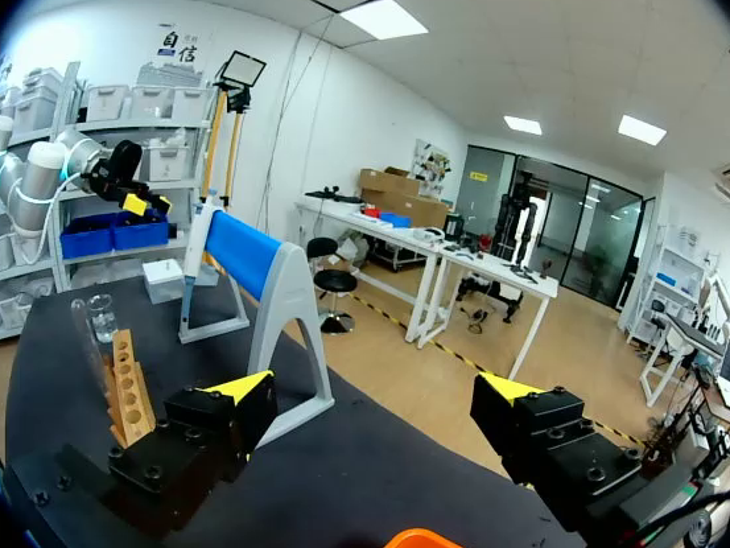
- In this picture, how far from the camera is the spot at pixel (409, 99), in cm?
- 357.4 centimeters
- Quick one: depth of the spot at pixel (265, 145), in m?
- 2.383 meters
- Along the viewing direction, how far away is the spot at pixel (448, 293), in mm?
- 3141 millimeters
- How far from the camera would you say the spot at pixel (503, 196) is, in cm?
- 267.0 centimeters
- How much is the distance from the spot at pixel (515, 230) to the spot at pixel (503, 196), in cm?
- 39.8 centimeters
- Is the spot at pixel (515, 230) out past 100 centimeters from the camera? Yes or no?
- Yes
